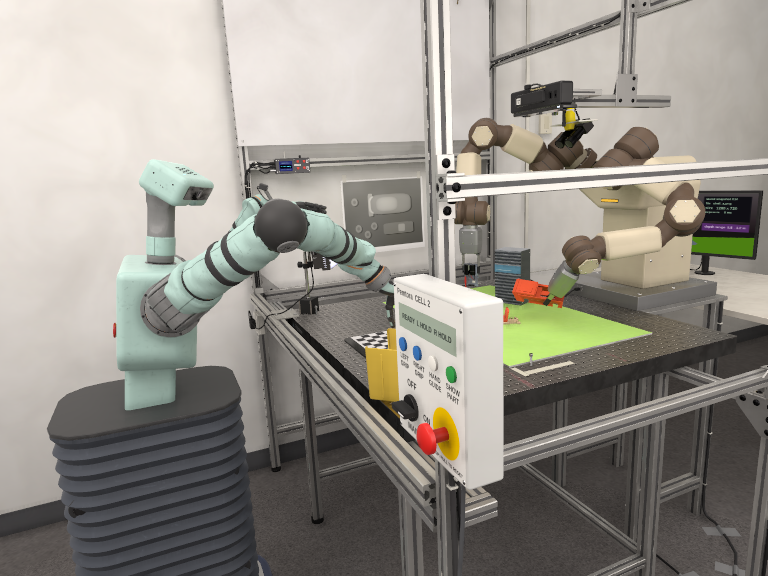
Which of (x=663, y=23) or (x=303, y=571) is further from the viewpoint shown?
(x=663, y=23)

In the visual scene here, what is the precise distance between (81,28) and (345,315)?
58.37 inches

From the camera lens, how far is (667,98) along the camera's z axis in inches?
76.37

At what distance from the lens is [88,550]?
115.9 centimetres

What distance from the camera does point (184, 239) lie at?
7.409 ft

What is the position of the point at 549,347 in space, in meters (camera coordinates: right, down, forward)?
(0.460, 0.165, 1.449)

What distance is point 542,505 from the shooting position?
2.20 m

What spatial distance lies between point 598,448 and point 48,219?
8.268 ft

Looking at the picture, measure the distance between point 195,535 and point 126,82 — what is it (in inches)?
68.01

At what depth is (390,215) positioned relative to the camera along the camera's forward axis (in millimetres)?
2626

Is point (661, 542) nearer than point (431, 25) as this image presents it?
No

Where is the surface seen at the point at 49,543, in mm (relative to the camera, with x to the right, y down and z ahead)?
(-1360, 1039, 2119)

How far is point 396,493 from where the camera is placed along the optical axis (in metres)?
2.33

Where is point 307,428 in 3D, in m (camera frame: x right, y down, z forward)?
(-0.302, 0.556, 2.060)

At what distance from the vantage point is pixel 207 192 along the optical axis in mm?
1263

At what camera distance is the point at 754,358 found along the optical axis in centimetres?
365.4

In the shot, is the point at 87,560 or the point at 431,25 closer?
the point at 431,25

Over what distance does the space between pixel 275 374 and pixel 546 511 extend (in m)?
1.36

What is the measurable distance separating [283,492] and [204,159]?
5.001 feet

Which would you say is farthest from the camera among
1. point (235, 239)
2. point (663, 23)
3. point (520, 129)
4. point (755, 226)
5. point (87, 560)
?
point (663, 23)

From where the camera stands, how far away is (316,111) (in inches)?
90.81

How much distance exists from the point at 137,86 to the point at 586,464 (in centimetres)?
258.1

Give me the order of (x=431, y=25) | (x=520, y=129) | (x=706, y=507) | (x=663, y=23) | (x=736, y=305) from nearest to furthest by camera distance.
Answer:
(x=431, y=25) < (x=520, y=129) < (x=706, y=507) < (x=736, y=305) < (x=663, y=23)
